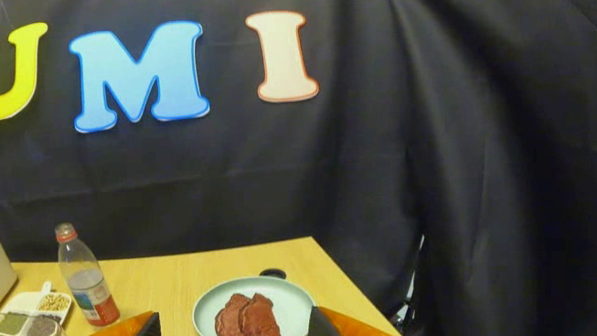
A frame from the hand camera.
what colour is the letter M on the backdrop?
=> light blue
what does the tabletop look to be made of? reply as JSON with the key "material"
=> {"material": "wood"}
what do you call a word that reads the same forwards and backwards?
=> a palindrome
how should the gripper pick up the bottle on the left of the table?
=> gently around the body, kept upright
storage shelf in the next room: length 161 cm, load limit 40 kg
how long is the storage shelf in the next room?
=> The storage shelf is 161 cm long.
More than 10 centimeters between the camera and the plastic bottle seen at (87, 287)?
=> Yep.
